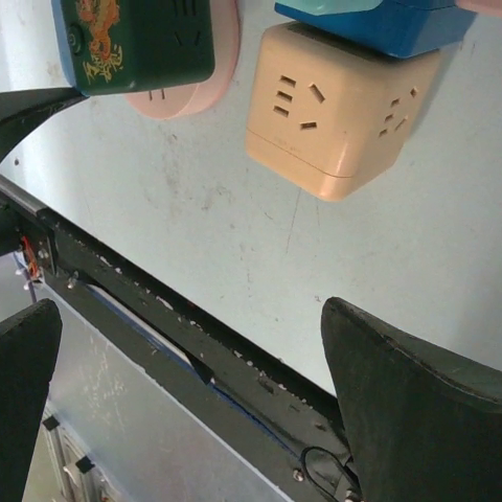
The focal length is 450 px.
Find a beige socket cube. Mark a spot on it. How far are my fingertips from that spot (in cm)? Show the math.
Where the fingertips would meet: at (188, 305), depth ≈ 14.9 cm
Beige socket cube: at (339, 94), depth ≈ 16.5 cm
Forward = object depth - fingertip depth = 16.5 - 14.9 = 1.6 cm
Right of the fingertips ≈ 5.5 cm
Down from the fingertips ≈ -7.6 cm
Total distance = √(forward² + right² + down²) = √(1.6² + 5.5² + (-7.6)²) = 9.5 cm
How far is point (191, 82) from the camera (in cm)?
24.4
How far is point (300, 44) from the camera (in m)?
0.171
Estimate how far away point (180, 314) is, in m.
0.420
